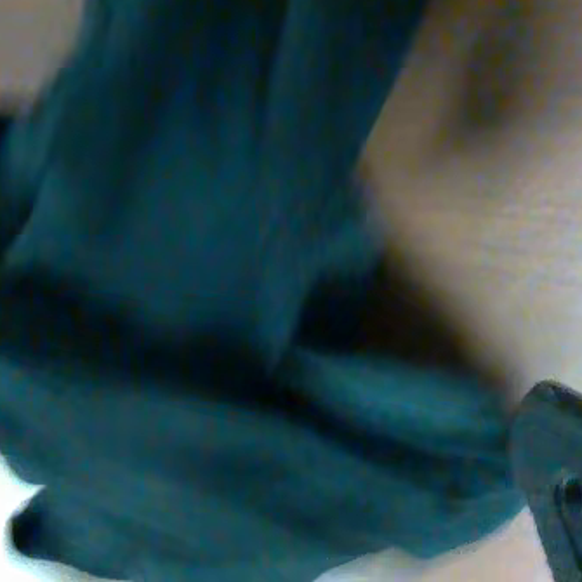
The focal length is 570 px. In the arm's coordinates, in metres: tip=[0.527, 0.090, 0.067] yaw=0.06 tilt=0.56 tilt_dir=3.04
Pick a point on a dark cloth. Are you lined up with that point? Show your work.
Dark cloth: at (138, 270)
Spot straight below the gripper: (397, 316)
Gap right in the picture ≈ -0.061 m
Gap up in the picture ≈ 0.013 m
Picture right, in the arm's axes = (cos(yaw), sin(yaw)) = (cos(0.06), sin(0.06)) = (0.998, 0.060)
Picture up, in the arm's axes = (-sin(yaw), cos(yaw)) = (-0.060, 0.998)
Move = gap right * picture right + gap up * picture up = -0.061 * (0.998, 0.060) + 0.013 * (-0.060, 0.998) = (-0.062, 0.009) m
New position = tip + move = (0.527, 0.090) + (-0.062, 0.009) = (0.465, 0.099) m
Distance to move = sqrt((-0.062)^2 + 0.009^2) = 0.063 m
Lined up (within 0.02 m)? 0.063 >= 0.02, so no
